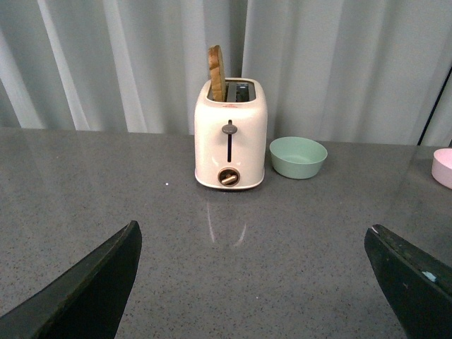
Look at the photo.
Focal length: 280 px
**Question:** Along the line the hand is pointing, how far ahead of the fingertips does the toaster lie?
[a] 166 mm [b] 345 mm [c] 1485 mm [d] 716 mm
**Answer:** [b] 345 mm

